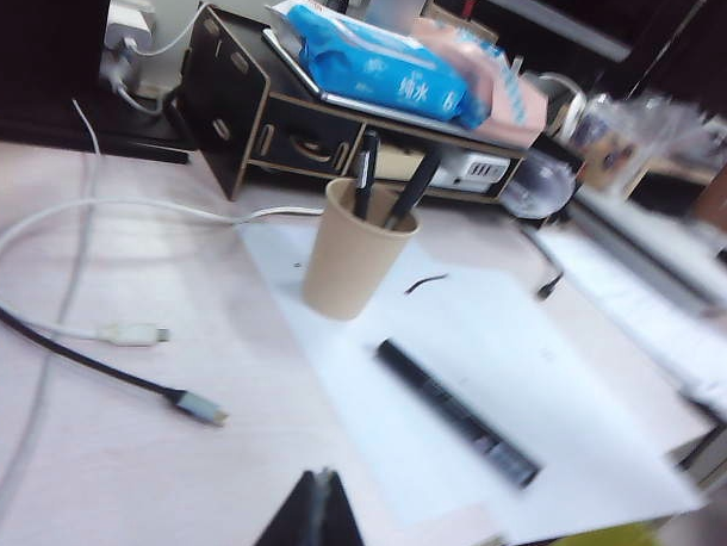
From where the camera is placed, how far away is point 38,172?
43.1cm

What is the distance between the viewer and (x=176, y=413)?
0.30m

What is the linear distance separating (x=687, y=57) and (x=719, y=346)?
0.50m

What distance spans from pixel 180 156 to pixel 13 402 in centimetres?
31.5

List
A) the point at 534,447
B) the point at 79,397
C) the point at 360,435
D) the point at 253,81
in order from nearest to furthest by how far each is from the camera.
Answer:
the point at 79,397, the point at 360,435, the point at 534,447, the point at 253,81

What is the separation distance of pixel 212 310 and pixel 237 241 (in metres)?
0.10

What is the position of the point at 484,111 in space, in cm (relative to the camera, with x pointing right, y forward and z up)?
(13.2, 58.9, 17.6)

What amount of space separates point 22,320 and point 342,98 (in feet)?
1.05

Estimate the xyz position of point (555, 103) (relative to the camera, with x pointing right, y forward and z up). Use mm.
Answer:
(352, 986, 311)

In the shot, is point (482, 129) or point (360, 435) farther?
point (482, 129)

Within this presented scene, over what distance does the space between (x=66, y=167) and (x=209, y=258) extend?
5.69 inches

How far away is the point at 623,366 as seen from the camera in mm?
555

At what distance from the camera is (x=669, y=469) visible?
1.434ft

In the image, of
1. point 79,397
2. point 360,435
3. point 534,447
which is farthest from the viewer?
point 534,447

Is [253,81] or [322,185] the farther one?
[322,185]

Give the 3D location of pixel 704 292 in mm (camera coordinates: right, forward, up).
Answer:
(472, 742, -27)

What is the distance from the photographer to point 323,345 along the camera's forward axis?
0.40 metres

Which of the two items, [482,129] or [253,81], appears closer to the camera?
[253,81]

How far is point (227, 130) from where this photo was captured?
1.684ft

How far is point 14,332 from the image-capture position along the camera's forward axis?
305mm

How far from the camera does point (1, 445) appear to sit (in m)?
0.25

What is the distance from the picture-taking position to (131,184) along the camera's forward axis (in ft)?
1.54

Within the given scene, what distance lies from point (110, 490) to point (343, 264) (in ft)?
0.67
